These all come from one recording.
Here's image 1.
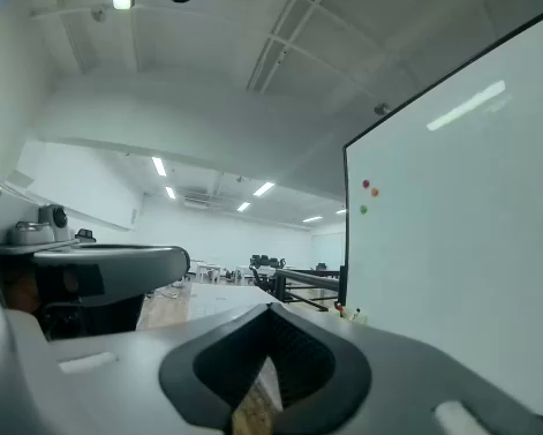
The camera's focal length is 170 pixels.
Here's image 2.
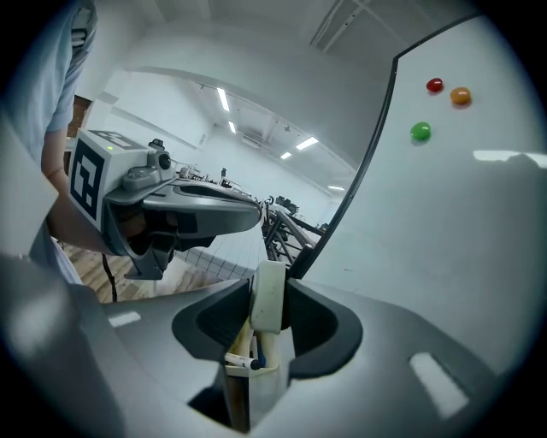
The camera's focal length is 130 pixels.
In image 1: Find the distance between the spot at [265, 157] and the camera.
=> 2.18 m
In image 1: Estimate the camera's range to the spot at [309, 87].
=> 2.10 m
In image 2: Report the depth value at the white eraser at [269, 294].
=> 0.09 m
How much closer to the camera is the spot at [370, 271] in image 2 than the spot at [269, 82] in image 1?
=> 1.91 m
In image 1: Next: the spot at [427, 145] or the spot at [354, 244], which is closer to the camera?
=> The spot at [427, 145]
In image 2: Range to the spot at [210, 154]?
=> 4.92 m
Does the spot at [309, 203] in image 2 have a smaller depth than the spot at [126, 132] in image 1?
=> No
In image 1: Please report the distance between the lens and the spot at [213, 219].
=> 5.60 m
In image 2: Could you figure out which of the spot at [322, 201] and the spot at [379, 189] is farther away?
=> The spot at [322, 201]
